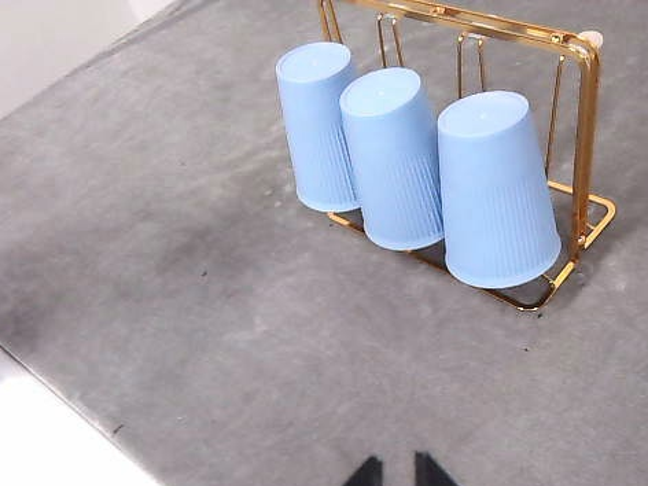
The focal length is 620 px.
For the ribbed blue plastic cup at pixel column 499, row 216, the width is 2.6 inches.
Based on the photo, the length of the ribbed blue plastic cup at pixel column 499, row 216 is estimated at 4.9 inches.
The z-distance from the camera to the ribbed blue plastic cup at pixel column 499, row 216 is 15.2 inches.
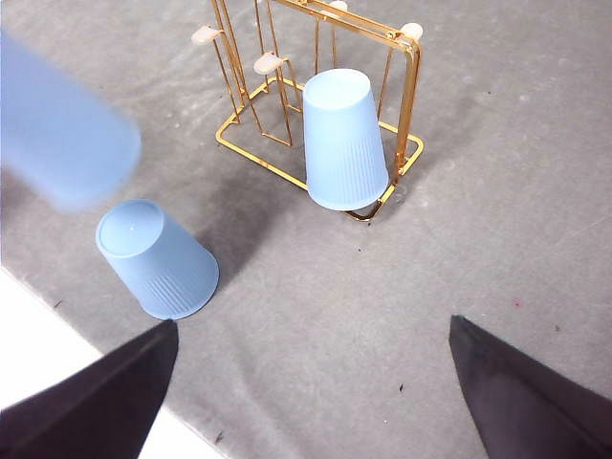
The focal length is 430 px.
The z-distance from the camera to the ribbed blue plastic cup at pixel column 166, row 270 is 14.4 inches.
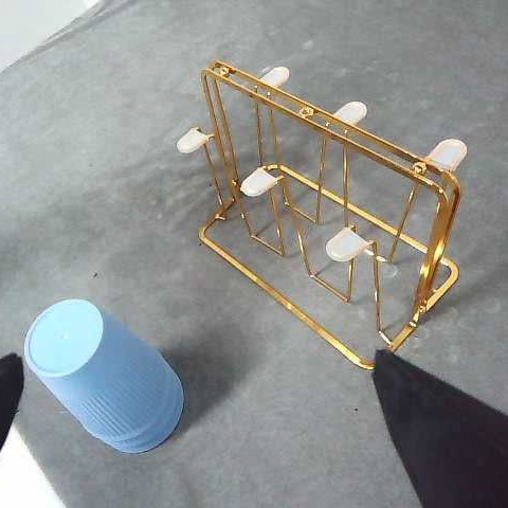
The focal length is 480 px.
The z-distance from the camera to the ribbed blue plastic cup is 13.0 inches.
